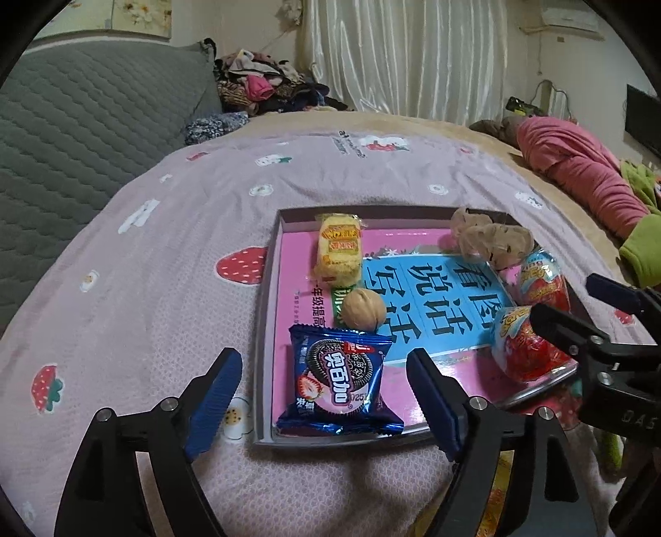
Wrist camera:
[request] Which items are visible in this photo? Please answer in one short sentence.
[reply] The photo shows black gripper parts, a tray holding packaged snacks and a walnut, a patterned bed cover, a pile of clothes, a pink blanket and a curtain.
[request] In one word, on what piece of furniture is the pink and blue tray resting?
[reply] Bed
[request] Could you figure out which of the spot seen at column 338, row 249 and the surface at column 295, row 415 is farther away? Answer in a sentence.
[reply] The spot seen at column 338, row 249 sits farther back.
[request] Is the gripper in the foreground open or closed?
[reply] The gripper is open.
